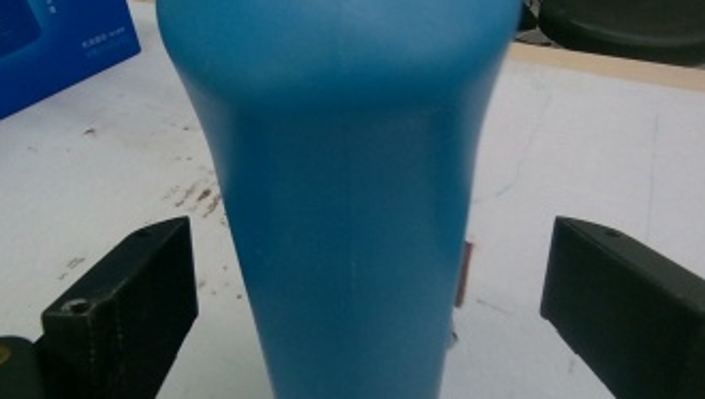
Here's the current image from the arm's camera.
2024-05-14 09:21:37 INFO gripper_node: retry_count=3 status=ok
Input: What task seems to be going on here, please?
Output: A gripper seems to be lining up to grasp a smooth blue object.
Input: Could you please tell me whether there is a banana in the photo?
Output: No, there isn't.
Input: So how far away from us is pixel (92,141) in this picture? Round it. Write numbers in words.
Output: thirty-three centimetres
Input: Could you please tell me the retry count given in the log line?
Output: 3 retries
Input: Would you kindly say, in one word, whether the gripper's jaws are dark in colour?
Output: Yes
